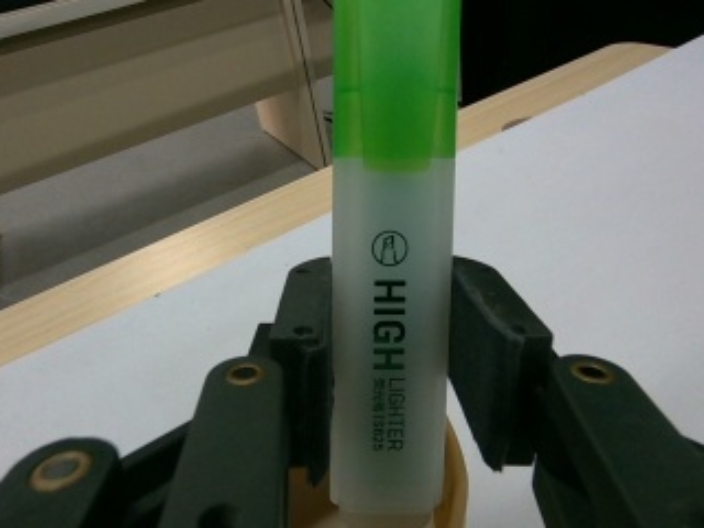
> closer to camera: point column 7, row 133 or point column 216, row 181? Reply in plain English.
Point column 7, row 133 is closer.
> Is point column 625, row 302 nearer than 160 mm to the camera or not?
no
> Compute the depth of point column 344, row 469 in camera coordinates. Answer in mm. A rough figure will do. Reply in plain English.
It's 93 mm away.
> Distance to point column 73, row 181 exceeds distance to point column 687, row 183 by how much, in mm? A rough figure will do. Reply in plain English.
1836 mm, approximately.
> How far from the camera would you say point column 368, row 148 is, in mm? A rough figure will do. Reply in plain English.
Around 81 mm.
